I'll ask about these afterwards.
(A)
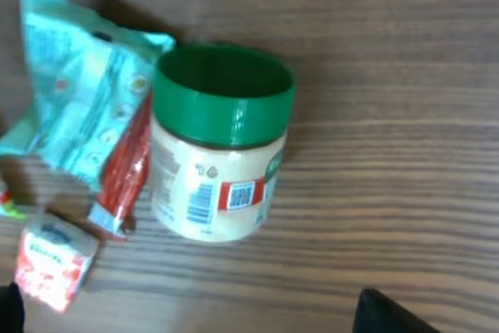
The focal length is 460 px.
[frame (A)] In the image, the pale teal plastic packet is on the left.
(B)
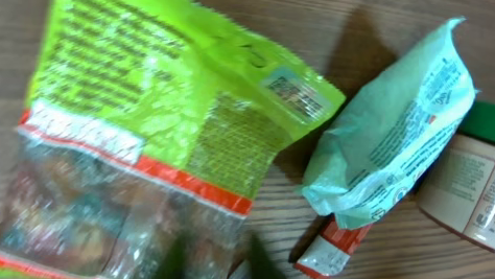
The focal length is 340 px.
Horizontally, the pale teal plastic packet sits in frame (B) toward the right.
